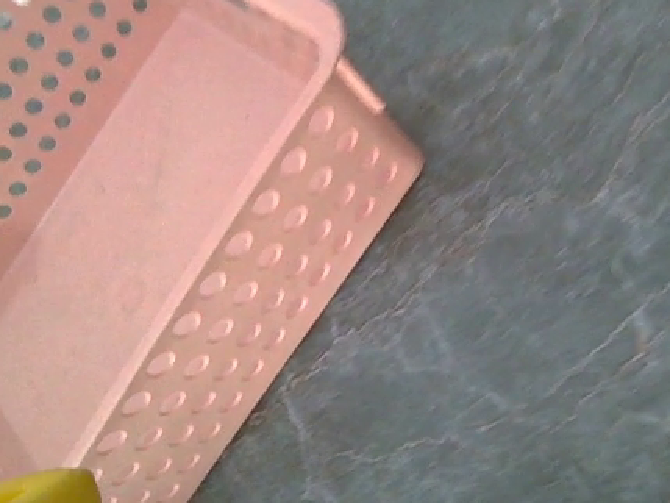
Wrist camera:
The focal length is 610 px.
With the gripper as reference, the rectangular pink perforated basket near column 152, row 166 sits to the left.
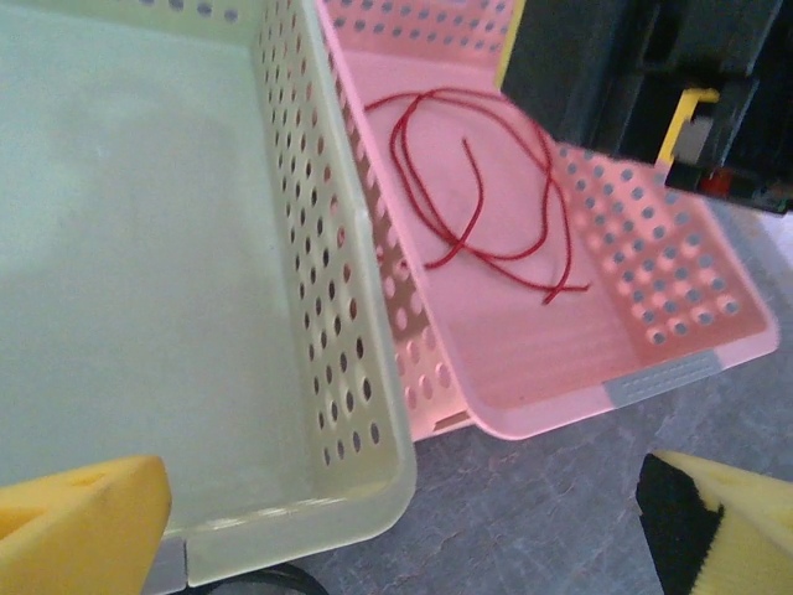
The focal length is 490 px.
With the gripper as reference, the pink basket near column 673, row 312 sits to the right.
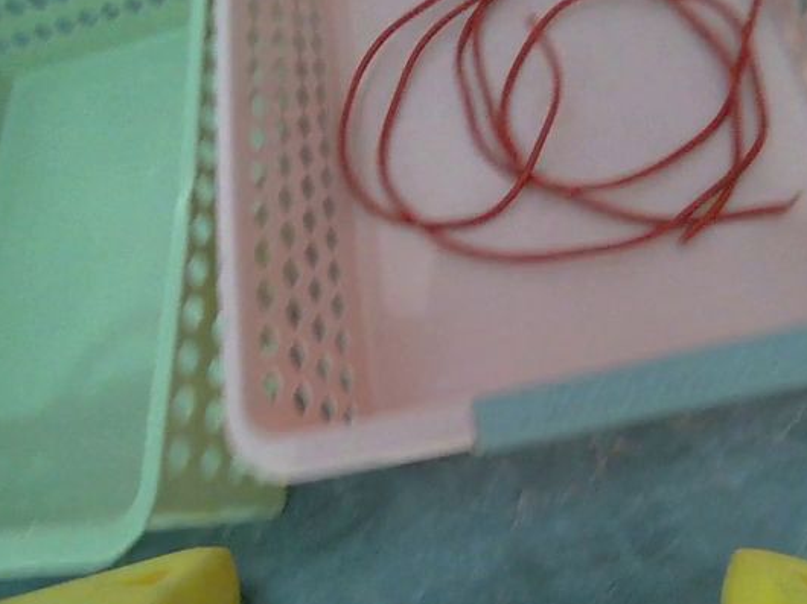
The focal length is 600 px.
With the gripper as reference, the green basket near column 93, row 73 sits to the left.
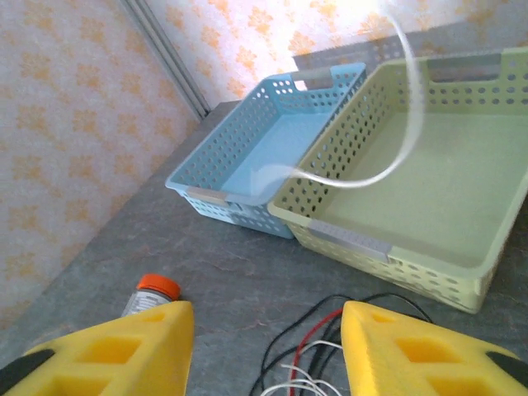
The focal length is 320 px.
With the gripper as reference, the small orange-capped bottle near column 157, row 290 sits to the left.
